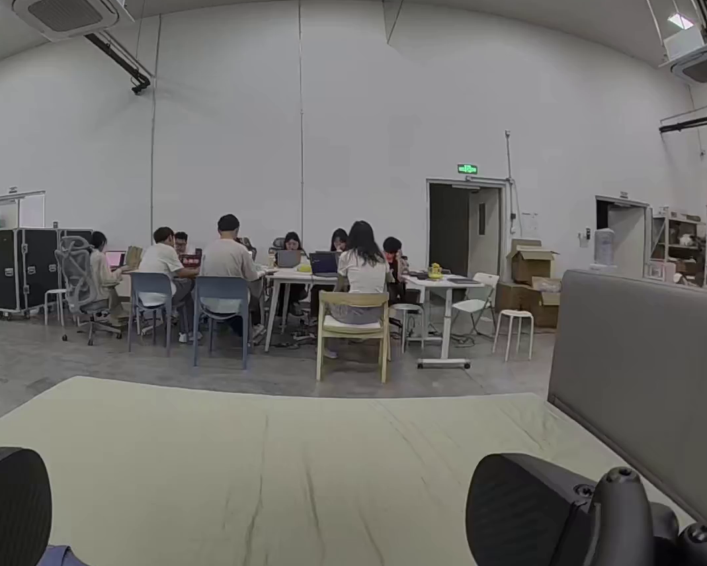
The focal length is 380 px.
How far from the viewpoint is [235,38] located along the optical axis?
5.547 m

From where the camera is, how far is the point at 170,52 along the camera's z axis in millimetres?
5410

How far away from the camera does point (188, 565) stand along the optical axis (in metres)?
0.525

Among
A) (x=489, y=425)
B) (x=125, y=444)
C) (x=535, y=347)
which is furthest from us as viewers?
(x=535, y=347)

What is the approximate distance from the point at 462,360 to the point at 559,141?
557.0 centimetres

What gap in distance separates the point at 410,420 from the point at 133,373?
2.468m

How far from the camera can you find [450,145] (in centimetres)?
625.7

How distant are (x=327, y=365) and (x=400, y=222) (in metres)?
3.554

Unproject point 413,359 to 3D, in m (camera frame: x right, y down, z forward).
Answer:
(0.607, 0.739, 3.667)

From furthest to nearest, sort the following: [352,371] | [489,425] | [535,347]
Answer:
[535,347] > [352,371] > [489,425]

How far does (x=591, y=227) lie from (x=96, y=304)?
8449 mm

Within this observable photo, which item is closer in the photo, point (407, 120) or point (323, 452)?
point (323, 452)

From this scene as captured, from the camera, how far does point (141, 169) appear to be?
5.590 meters

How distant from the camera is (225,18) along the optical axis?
5.472 metres

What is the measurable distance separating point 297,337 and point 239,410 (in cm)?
298.1

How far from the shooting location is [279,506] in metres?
0.754

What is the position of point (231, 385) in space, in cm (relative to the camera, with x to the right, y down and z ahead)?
(-90.2, 78.9, 267.8)

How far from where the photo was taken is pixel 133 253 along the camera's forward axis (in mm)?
3946

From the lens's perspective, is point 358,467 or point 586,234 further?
point 586,234

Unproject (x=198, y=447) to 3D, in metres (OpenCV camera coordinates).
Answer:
(-0.423, 0.481, 0.952)

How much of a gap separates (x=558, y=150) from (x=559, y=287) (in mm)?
3026

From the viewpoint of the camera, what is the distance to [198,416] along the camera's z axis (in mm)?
1142

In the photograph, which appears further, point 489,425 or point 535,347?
point 535,347
